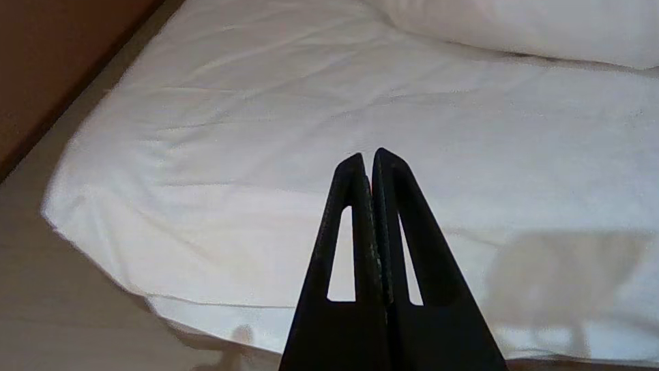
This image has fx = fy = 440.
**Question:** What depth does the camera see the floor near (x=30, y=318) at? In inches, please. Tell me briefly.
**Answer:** The floor near (x=30, y=318) lies at roughly 38.9 inches from the camera.

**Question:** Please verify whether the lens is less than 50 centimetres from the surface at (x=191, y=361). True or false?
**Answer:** False.

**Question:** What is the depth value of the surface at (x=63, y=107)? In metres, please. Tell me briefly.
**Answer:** The distance between the lens and the surface at (x=63, y=107) is 1.548 metres.

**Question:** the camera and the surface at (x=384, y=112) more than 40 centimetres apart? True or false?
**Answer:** True.

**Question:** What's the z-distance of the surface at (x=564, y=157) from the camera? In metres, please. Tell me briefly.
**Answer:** The surface at (x=564, y=157) is at a depth of 0.498 metres.

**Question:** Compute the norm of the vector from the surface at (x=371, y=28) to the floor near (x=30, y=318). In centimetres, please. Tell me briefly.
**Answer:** The 3D distance between the surface at (x=371, y=28) and the floor near (x=30, y=318) comes to 95.3 centimetres.

